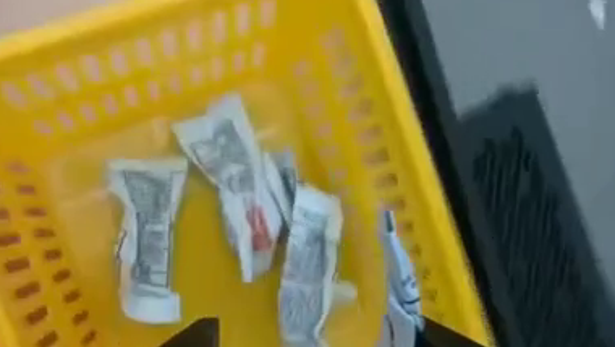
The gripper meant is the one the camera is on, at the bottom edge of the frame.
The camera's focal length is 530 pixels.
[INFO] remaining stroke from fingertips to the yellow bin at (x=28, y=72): 3.7 cm
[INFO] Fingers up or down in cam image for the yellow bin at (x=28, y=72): Up
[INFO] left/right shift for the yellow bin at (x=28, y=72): 6.6 cm left
